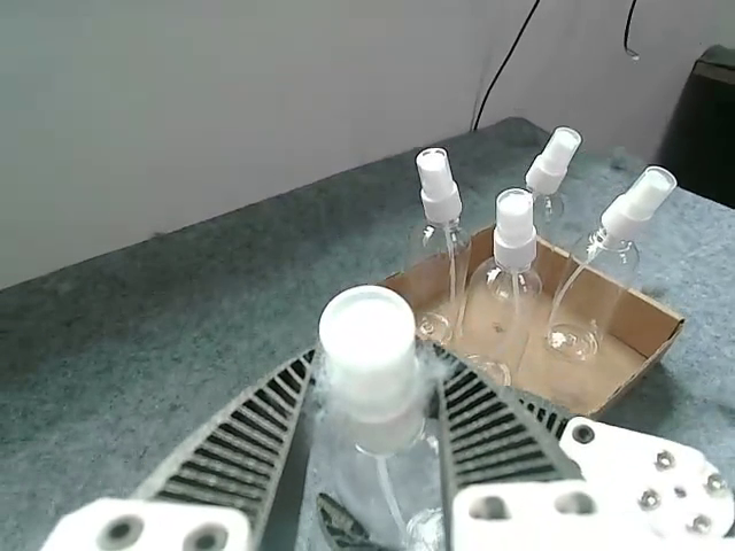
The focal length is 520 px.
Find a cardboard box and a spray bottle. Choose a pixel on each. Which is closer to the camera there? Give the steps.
Cardboard box: at (644, 327), depth ≈ 37.5 cm
Spray bottle: at (503, 289), depth ≈ 29.3 cm
Comparison: 29.3 < 37.5
Closer: spray bottle
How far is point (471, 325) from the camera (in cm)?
38.3
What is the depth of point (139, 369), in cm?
36.2
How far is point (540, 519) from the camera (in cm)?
7.1
